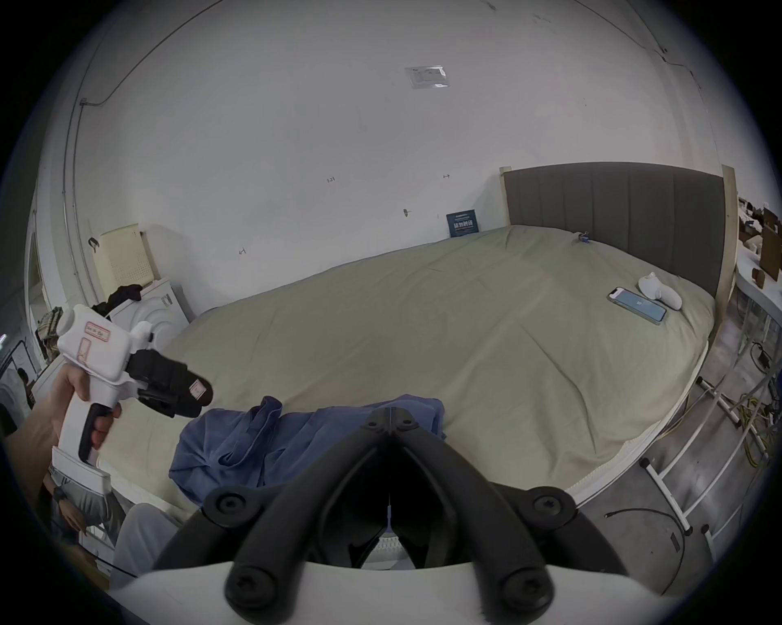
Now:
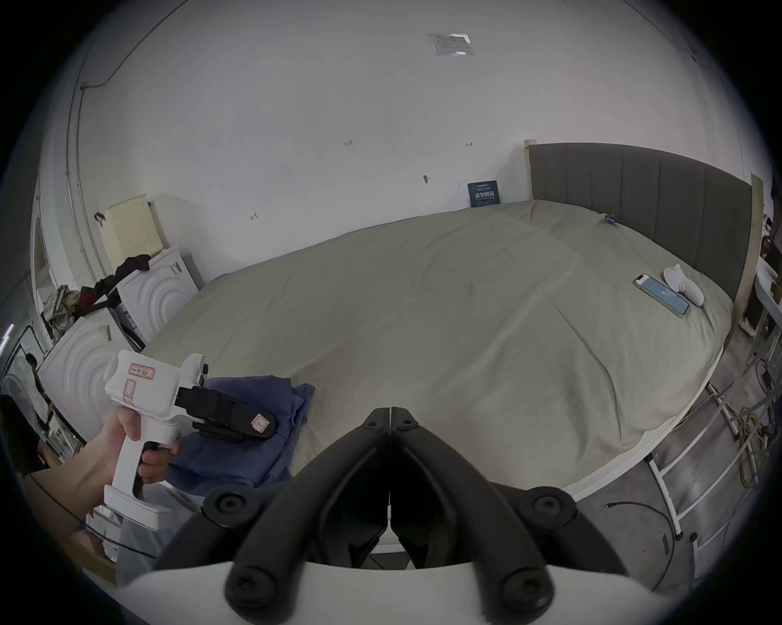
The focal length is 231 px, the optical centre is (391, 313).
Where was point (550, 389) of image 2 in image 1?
[518, 410]
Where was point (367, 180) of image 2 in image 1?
[350, 215]
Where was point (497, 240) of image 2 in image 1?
[473, 270]
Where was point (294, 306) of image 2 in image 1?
[280, 341]
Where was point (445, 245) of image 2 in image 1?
[423, 278]
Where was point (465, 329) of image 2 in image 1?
[438, 358]
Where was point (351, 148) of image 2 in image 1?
[334, 185]
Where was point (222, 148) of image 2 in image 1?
[212, 182]
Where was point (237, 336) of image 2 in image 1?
[226, 369]
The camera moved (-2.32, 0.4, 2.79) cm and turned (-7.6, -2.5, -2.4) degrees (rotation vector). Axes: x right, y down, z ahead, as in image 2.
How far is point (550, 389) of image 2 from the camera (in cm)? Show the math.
Same point in image 1: (518, 410)
Lens distortion: too large to triangulate
Estimated depth: about 22.1 cm
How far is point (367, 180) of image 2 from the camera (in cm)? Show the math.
Same point in image 1: (350, 215)
Lens distortion: too large to triangulate
Estimated depth: about 105.4 cm
